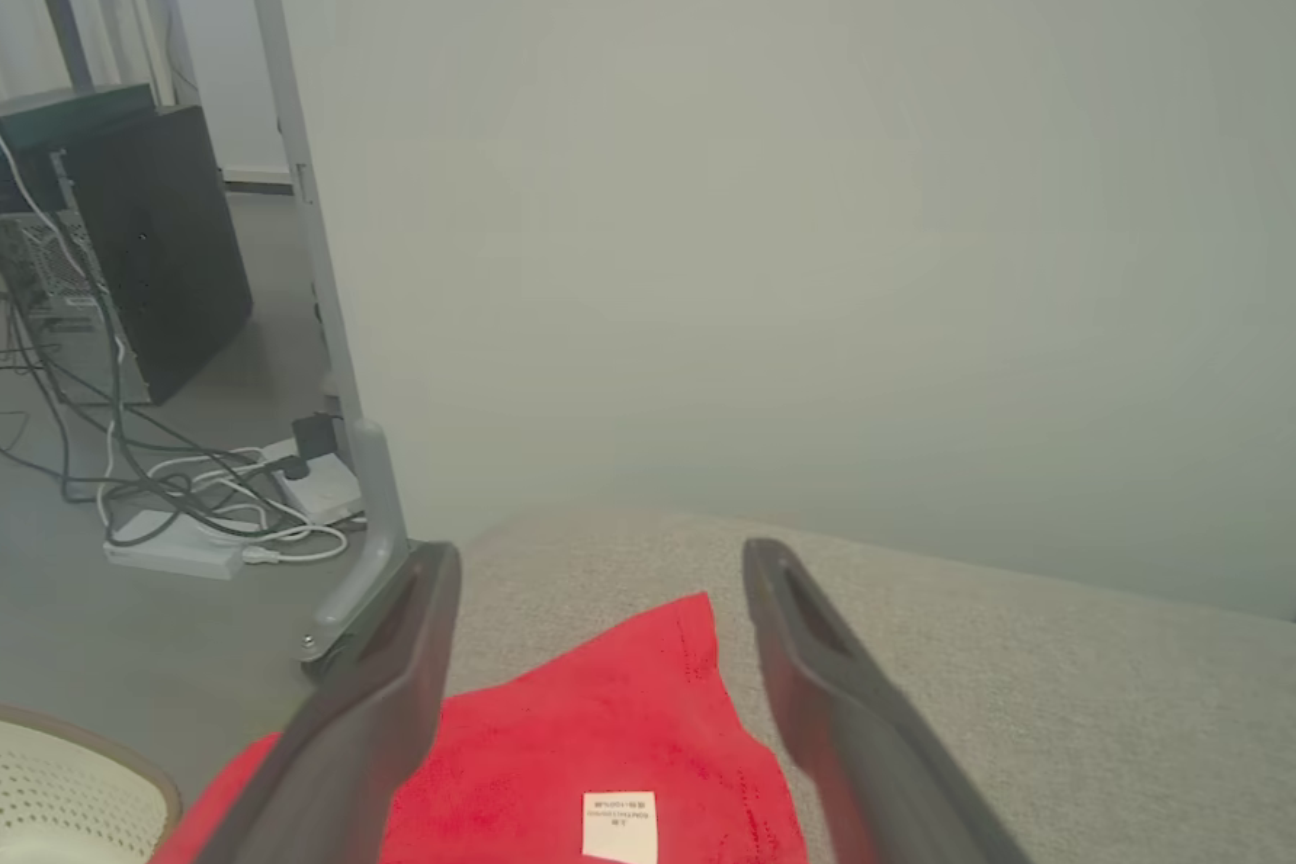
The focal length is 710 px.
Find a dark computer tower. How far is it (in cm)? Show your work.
Location: (127, 180)
Edge pixels: (78, 133), (160, 401)
Span in pixels = √((160 - 78)² + (401 - 133)²) = 280 px
Physical span ≈ 45.7 cm
Depth = focal length × physical span / span in pixels = 710 × 45.7 / 280 = 115.9 cm
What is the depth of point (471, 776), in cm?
25.0
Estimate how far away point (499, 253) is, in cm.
64.2
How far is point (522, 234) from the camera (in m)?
0.63
